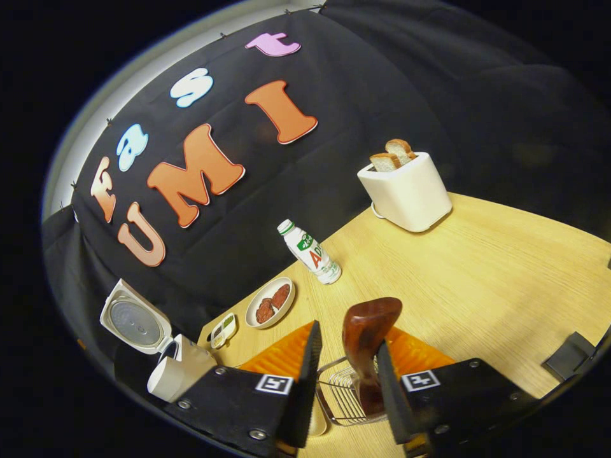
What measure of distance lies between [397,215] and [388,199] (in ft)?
0.152

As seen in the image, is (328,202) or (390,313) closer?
(390,313)

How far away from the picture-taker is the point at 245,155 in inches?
26.67

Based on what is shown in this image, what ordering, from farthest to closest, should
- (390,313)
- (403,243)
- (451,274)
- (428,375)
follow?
(403,243)
(451,274)
(390,313)
(428,375)

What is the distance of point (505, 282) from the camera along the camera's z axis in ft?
0.527

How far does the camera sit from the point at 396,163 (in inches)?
13.55

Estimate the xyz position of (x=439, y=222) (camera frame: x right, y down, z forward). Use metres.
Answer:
(0.280, -0.016, 0.364)

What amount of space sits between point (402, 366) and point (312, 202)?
70.7 cm

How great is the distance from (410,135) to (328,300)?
2.469 ft

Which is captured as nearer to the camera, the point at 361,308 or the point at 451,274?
the point at 361,308

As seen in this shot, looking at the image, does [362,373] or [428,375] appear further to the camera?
[362,373]

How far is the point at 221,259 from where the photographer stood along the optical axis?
814 millimetres

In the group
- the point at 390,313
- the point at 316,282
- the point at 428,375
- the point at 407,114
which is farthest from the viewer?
the point at 407,114

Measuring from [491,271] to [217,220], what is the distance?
0.835 metres

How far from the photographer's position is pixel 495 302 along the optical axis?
0.502ft

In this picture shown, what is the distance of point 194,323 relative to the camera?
0.965 meters

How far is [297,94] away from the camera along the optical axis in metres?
0.608

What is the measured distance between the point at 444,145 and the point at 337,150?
0.492 m

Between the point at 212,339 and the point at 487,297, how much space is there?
842 mm

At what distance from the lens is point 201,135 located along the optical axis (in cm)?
63.1

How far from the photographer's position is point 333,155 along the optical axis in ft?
2.274

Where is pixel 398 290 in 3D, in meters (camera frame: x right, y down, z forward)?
(0.155, 0.120, 0.305)

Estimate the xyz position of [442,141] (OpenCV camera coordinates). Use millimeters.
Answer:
(572, -448, 664)
